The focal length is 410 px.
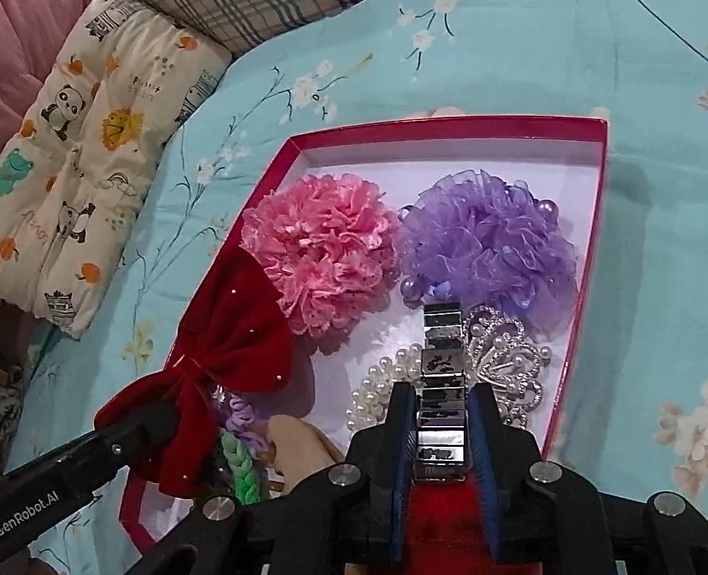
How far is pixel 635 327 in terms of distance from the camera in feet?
0.448

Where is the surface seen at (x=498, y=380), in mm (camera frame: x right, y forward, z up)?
(54, 147, -36)

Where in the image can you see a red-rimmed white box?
[588, 204]

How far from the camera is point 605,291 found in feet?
0.493

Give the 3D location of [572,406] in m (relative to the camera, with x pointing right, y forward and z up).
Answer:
(0.081, 0.136, -0.046)

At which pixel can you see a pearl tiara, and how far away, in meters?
[511, 358], 0.148 meters

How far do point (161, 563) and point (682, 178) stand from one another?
0.784 ft

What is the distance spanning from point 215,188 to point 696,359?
0.378 metres

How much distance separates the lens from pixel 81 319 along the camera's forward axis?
0.428m

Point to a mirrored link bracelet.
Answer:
[441, 365]

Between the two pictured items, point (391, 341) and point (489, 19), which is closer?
point (391, 341)

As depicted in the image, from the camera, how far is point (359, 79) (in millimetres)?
296

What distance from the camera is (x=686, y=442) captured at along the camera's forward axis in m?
0.105

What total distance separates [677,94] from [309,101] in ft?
0.898

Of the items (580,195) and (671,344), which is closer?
(671,344)

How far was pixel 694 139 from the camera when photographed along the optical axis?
149 mm

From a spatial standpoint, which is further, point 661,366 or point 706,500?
point 661,366

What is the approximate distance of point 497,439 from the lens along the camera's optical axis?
0.087 meters

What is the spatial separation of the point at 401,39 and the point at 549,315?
9.92 inches

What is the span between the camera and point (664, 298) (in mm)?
135
